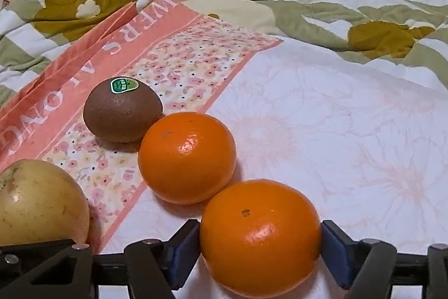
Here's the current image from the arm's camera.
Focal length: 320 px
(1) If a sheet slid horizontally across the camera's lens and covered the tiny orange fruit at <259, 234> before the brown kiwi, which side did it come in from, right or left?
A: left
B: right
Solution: B
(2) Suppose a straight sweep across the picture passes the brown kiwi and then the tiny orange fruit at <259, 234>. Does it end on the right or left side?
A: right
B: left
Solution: A
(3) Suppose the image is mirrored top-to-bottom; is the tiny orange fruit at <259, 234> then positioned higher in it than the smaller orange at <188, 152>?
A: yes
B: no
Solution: A
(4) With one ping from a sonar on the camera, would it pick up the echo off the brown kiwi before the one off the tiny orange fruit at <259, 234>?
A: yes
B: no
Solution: B
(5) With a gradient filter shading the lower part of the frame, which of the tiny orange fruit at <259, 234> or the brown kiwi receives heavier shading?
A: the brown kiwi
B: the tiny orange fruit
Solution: B
